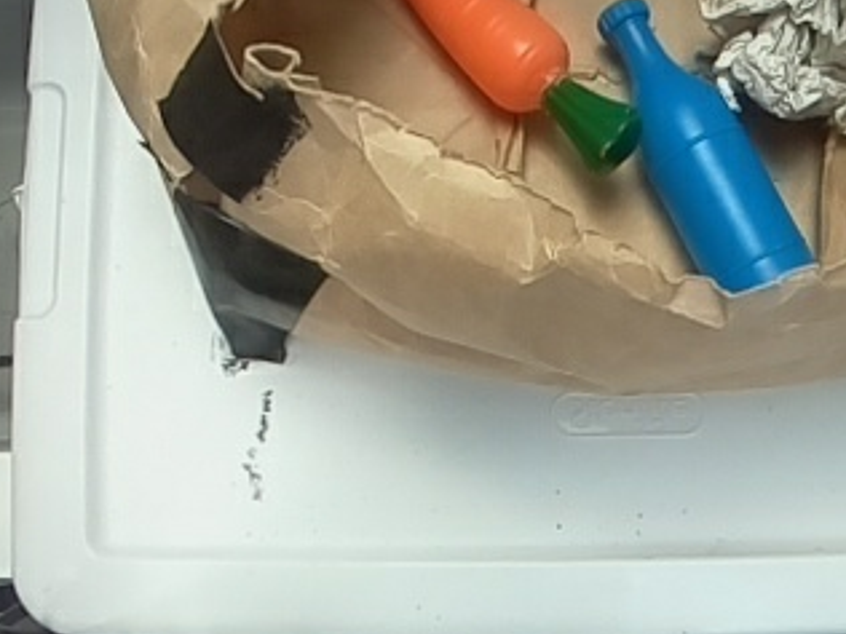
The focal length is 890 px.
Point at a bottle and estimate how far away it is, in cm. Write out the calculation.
Position in the image: (702, 153)
Edges: (647, 171), (738, 120)
Span in pixels = sqrt((738 - 647)**2 + (171 - 120)**2) = 104 px
Physical span ~ 3.1 cm
Depth = focal length * physical span / span in pixels = 890 * 3.1 / 104 = 26.5 cm
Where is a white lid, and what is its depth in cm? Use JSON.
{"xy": [641, 490], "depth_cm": 28.1}
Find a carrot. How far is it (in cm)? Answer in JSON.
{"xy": [467, 9], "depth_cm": 27.1}
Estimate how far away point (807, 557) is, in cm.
27.7
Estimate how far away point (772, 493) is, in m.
0.280
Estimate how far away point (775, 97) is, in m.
0.260
